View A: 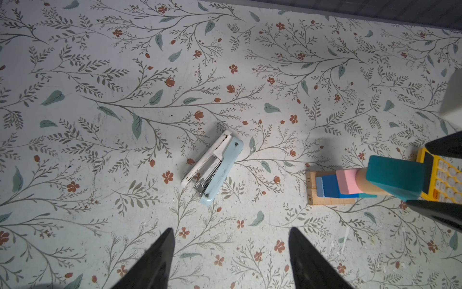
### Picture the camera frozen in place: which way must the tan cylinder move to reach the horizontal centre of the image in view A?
Left.

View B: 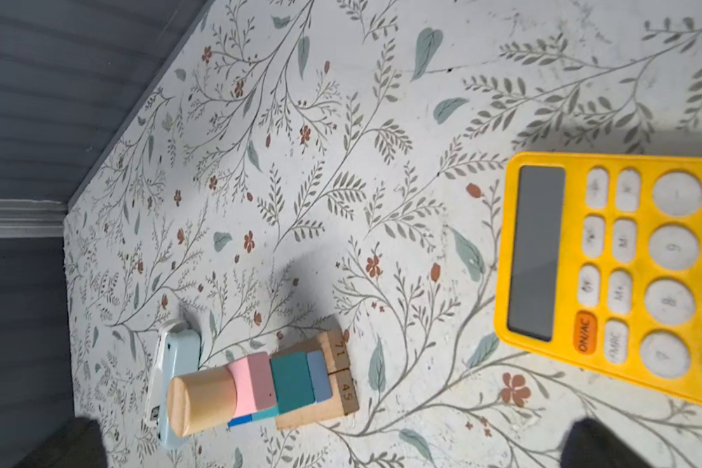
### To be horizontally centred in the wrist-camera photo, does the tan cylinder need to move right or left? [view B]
Right.

